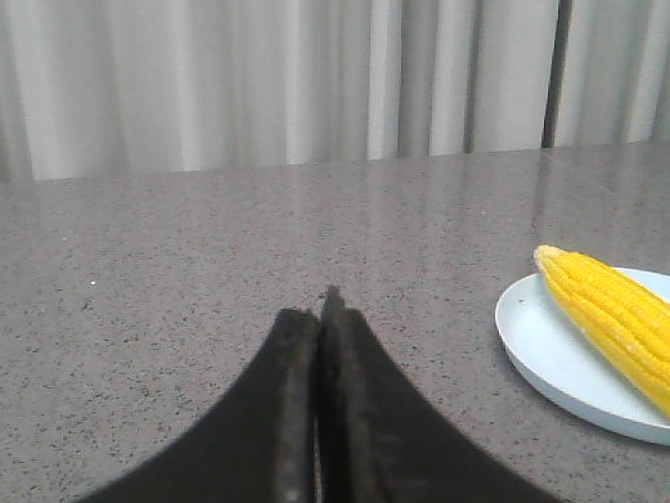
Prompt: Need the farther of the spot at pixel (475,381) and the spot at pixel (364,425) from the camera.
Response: the spot at pixel (475,381)

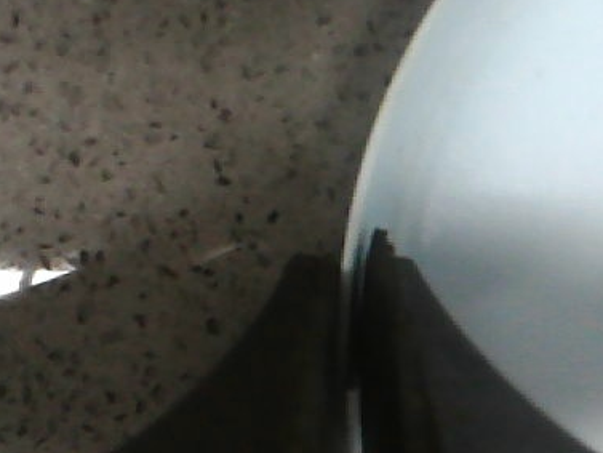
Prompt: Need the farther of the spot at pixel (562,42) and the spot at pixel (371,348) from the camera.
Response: the spot at pixel (562,42)

